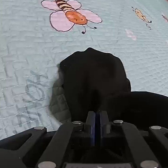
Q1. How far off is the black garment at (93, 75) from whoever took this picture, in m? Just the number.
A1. 0.28

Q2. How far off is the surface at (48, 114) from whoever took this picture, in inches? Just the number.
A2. 11

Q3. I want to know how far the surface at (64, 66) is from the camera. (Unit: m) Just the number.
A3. 0.32

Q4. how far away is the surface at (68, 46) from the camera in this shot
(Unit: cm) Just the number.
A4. 37

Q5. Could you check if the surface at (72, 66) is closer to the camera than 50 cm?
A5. Yes

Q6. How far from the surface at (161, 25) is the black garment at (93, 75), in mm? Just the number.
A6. 766

